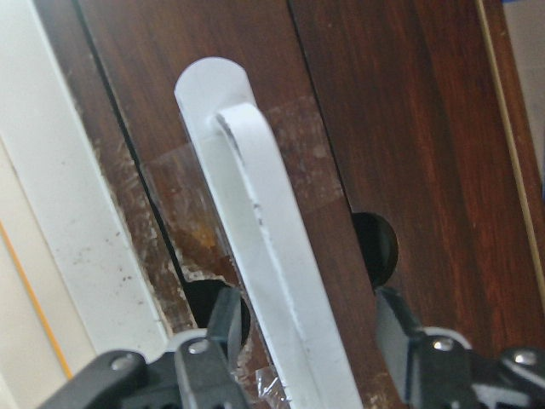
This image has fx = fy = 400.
Seen from the camera, the point at column 9, row 199 lies further off than the point at column 60, row 394 by about 6 cm.
Measured in 3D, the distance from the point at column 479, row 101 to the point at column 9, row 199 is 21 cm.
Seen from the camera, the point at column 479, row 101 lies at a depth of 20 cm.
The real-world distance between the point at column 60, row 394 and the point at column 238, row 73 is approximately 12 cm.
